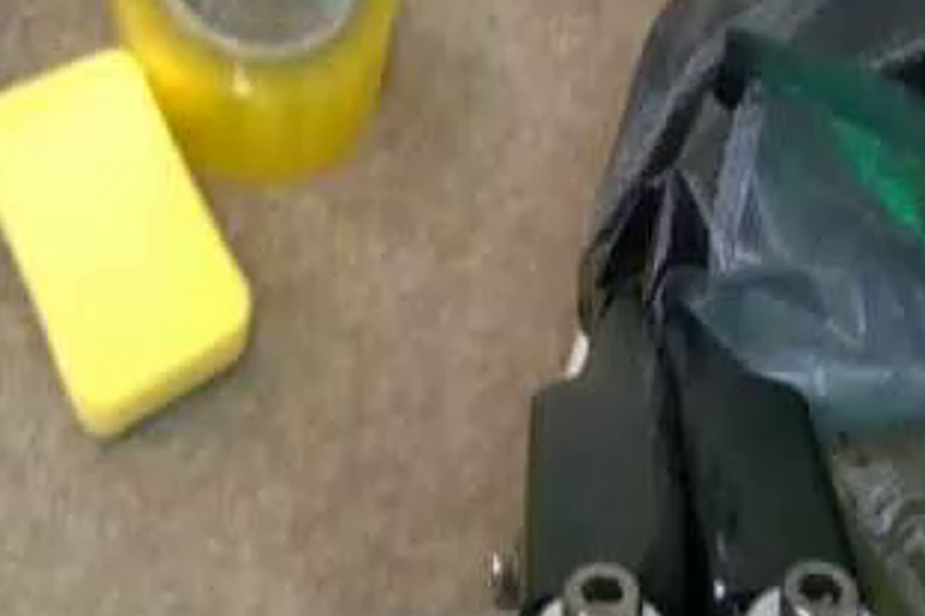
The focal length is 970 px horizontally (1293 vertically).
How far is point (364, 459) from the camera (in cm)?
39.2
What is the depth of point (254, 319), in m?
0.400
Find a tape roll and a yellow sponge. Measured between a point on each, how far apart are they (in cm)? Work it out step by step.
Tape roll: at (263, 81), depth ≈ 39.9 cm
Yellow sponge: at (138, 290), depth ≈ 36.1 cm
Offset in the image plane ≈ 7.5 cm
Depth offset = 39.9 − 36.1 = 3.8 cm
Distance = √(offset in the image plane² + depth offset²) = √(7.5² + 3.8²) = 8.4 cm
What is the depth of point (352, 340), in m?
0.410
